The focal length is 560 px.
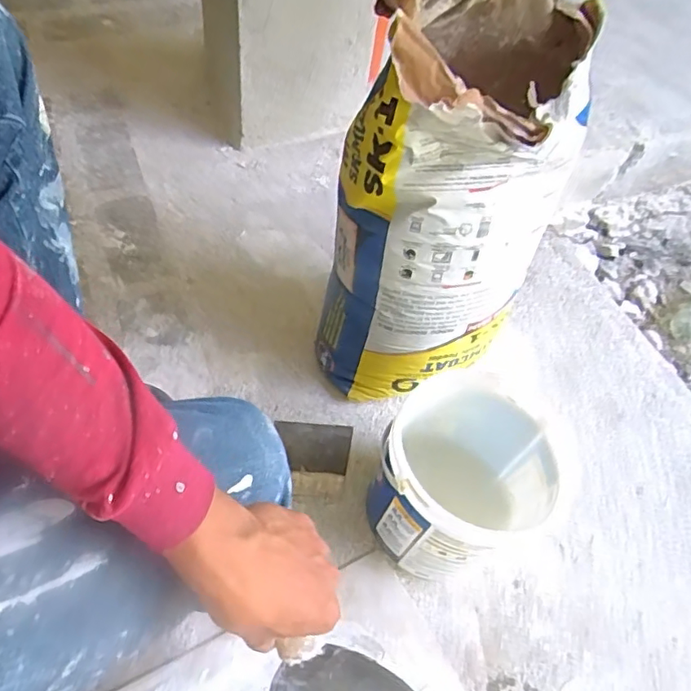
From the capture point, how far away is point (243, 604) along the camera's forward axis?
33.6cm

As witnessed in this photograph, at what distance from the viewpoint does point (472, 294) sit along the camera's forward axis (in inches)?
24.28

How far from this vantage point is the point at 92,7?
119.2 cm

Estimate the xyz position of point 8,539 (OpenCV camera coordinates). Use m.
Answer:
(-0.211, 0.122, 0.327)

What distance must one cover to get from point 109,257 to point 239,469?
0.563 metres

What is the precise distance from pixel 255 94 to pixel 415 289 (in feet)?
1.872

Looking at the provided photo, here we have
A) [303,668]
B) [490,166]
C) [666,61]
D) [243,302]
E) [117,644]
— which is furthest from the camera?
[666,61]

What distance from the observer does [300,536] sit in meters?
0.391

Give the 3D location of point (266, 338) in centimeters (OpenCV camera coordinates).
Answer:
(-12.0, -0.9, 81.9)

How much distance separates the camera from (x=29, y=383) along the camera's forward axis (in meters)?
0.273

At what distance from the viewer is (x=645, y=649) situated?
2.127ft

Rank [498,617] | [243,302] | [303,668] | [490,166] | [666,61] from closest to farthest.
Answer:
1. [303,668]
2. [490,166]
3. [498,617]
4. [243,302]
5. [666,61]

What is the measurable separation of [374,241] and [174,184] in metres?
0.537

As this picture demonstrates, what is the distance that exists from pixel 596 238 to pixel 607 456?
2.200 ft

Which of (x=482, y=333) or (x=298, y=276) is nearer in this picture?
(x=482, y=333)

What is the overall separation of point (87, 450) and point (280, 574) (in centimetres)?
14.8

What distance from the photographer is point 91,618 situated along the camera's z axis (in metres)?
0.333

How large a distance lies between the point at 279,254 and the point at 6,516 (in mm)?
624

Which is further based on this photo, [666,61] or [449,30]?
[666,61]

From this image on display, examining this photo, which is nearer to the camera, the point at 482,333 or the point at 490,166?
the point at 490,166

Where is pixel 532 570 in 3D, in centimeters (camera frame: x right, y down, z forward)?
(21.4, 26.4, 67.6)

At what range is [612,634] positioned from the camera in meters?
0.654

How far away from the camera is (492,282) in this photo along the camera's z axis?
0.615 m
